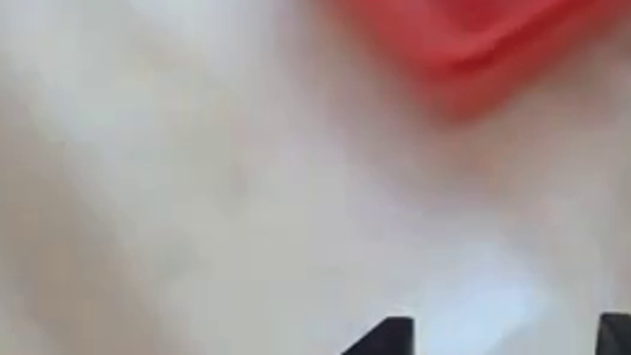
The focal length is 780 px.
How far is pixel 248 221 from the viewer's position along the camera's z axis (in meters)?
0.244

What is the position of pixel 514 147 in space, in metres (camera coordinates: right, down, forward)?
(0.063, -0.009, 0.243)

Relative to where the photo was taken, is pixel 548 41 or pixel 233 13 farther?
pixel 233 13

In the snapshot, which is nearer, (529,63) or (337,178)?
(529,63)

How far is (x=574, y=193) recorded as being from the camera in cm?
23.3

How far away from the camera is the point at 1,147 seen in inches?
10.51

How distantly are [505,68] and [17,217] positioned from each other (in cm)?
15.5

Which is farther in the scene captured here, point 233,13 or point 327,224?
point 233,13

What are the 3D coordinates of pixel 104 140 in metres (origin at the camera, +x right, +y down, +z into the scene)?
(-0.066, -0.011, 0.263)

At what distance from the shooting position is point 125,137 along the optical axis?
0.262m

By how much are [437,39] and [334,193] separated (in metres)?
0.072

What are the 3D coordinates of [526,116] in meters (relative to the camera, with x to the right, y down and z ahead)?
(0.068, -0.020, 0.247)

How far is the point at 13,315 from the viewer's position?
0.241m

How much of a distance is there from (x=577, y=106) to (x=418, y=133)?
0.171 ft

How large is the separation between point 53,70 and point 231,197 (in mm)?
79

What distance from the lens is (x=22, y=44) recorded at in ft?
0.931

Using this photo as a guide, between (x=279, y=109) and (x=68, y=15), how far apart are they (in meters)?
0.084

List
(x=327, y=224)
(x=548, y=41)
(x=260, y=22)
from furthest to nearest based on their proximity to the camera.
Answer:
(x=260, y=22) → (x=327, y=224) → (x=548, y=41)

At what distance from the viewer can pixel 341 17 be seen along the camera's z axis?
10.72 inches

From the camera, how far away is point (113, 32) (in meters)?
0.281

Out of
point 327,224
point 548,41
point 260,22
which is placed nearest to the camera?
point 548,41

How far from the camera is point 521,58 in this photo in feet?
0.700

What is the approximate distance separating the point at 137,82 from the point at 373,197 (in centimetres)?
8.9
